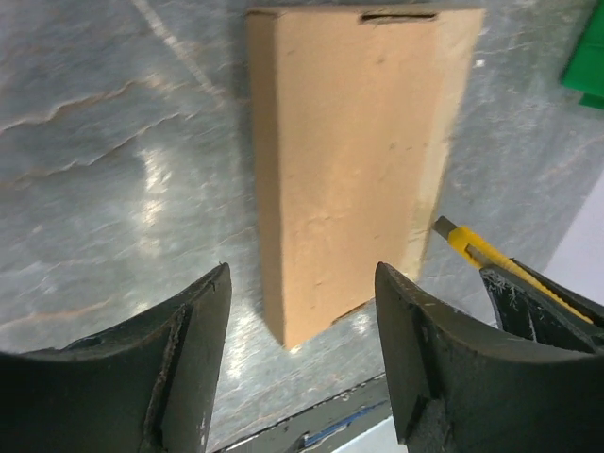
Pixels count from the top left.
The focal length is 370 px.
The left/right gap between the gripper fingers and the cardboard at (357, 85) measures twenty-six millimetres to the right.
